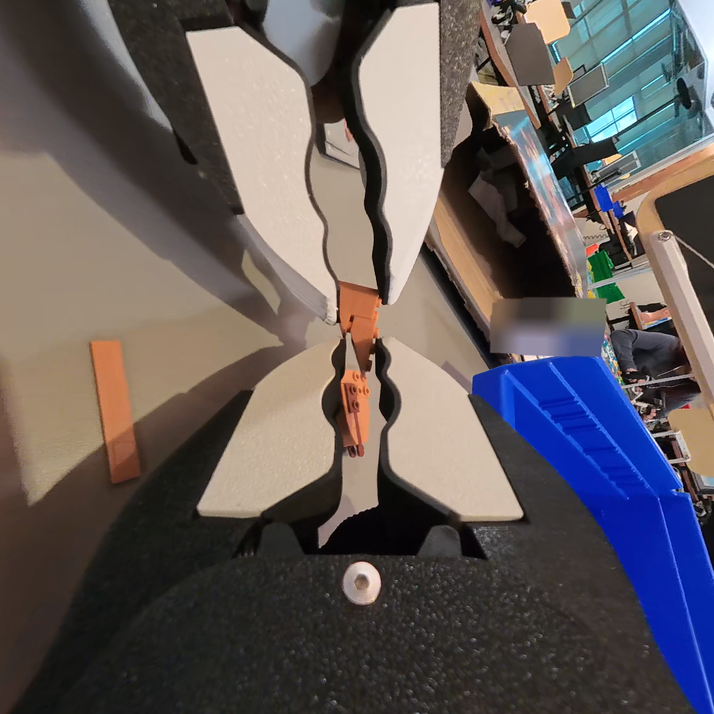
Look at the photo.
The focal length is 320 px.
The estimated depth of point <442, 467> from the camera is 3 in.
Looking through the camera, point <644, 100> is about 192 in away.
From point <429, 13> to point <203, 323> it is 5 in.
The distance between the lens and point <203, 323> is 6 in.
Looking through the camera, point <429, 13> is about 4 in away.
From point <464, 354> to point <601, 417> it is 5 in.
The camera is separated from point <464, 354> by 12 in.
